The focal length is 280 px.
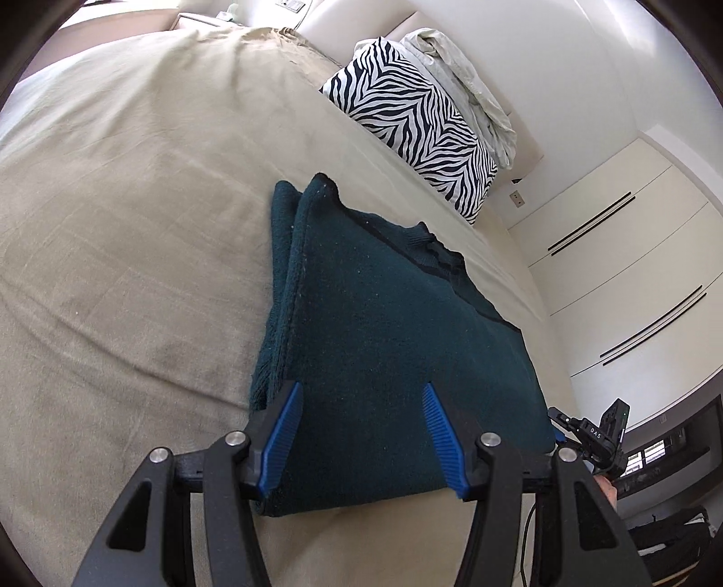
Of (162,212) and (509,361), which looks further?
(509,361)

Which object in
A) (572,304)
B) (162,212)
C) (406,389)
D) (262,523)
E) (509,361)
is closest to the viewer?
(262,523)

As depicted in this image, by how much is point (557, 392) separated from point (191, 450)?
830mm

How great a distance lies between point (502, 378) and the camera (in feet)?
1.045

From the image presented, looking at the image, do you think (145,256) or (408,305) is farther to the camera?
(408,305)

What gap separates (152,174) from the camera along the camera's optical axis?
0.129 metres

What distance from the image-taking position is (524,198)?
1.973 meters

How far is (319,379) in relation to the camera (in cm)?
15.3

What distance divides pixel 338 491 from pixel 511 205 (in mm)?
2547

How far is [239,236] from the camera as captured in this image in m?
0.165

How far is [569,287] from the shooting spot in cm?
165.2

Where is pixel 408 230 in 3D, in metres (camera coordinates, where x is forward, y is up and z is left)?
(0.341, 0.104, -0.060)

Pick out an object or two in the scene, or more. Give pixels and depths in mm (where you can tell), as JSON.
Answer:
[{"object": "bed", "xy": [113, 225]}, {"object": "dark teal knitted sweater", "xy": [384, 325], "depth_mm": 212}, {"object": "zebra-striped pillow", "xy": [416, 121], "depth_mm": 592}]

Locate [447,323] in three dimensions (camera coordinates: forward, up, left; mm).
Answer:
(277, -12, -89)

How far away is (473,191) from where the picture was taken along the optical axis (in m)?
0.730

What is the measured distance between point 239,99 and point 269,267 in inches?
10.63

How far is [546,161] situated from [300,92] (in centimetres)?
219.3

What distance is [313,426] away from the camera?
13.8cm
